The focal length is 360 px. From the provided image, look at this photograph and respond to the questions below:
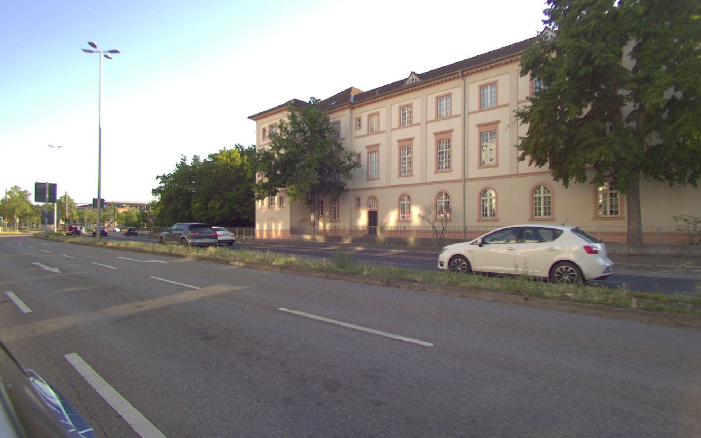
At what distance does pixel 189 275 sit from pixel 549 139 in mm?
16586

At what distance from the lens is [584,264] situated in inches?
304

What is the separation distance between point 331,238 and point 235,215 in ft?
58.2

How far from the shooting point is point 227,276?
10.4 meters

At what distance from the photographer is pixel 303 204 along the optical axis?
36.2m

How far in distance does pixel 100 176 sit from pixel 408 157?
24.2m

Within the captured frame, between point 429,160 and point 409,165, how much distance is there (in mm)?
2086

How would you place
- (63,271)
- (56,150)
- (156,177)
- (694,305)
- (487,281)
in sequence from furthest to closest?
(56,150) > (156,177) > (63,271) > (487,281) > (694,305)

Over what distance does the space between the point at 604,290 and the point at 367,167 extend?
2808 cm

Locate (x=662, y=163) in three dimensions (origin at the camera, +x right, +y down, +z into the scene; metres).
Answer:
(15.11, -2.52, 17.36)

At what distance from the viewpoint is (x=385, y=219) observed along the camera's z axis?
32294 mm

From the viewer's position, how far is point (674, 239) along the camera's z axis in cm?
1927

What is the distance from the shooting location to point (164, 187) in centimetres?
5437

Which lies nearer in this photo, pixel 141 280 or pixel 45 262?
pixel 141 280

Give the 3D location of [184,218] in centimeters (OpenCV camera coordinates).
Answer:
(-2272, 5, 5159)

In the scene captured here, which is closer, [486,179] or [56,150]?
[486,179]

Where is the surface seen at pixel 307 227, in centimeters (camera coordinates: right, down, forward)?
(-374, 91, 3657)

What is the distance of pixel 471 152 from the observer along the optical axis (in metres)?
27.1

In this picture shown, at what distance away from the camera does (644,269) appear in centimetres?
732

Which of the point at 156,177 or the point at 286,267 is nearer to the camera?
the point at 286,267

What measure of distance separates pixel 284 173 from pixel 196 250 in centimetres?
1747

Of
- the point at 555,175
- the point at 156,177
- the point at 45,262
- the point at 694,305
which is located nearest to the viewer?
the point at 694,305

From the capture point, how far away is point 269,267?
1159 cm
